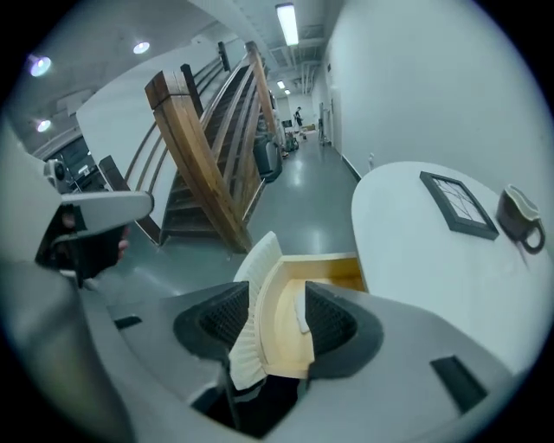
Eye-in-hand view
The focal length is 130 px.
- Looking at this photo, what's the depth of the open drawer located at 346,272?
- 0.9 feet
- How far does the camera sit from point 164,227?
- 4.8 feet
- Figure out whether point 324,242 or point 327,165 is nearer the camera.
- point 324,242
- 6 feet: is point 232,209 farther than that from the camera? (yes/no)
- no
- i need the depth for point 351,263
- 0.8 feet
- What's the depth of point 338,147 in this frame?
- 8.0 feet
- What's the distance between point 338,147 and the open drawer located at 346,272?
- 9.7 feet
